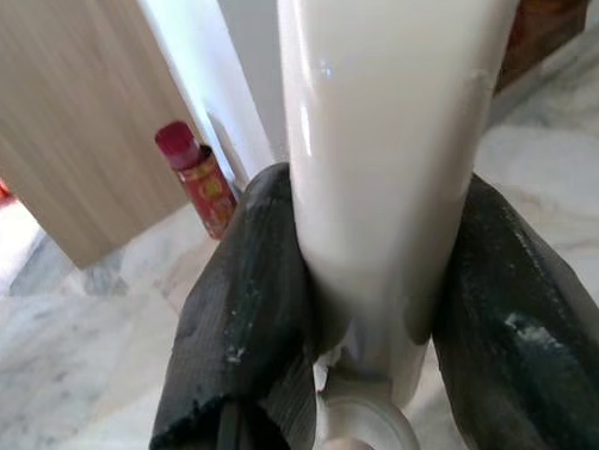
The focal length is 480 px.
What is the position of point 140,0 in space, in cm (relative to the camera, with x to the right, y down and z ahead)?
(-34.0, -48.1, 101.7)

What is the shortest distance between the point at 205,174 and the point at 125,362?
43.9cm

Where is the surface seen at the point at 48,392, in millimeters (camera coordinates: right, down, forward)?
(-533, 354, 1064)

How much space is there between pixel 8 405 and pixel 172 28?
864 mm

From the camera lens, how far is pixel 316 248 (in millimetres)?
63

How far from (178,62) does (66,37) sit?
0.231 meters

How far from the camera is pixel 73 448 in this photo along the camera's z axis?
958 mm

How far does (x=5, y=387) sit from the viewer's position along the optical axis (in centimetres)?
110.7

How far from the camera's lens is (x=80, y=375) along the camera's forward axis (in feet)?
3.508

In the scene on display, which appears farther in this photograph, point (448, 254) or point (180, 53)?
point (180, 53)

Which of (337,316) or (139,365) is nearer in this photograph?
(337,316)

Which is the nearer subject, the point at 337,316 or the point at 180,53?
the point at 337,316

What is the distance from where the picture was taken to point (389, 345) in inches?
2.79

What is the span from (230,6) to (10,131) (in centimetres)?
60.7

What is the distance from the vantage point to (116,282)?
4.085ft

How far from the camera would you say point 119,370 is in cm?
104.9

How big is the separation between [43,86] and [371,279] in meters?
1.154

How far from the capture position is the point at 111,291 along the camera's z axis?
1226 millimetres

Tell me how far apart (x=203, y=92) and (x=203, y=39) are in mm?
181

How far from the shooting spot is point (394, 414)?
0.075m

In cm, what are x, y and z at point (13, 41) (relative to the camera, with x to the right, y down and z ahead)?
(-56.9, -36.7, 95.8)
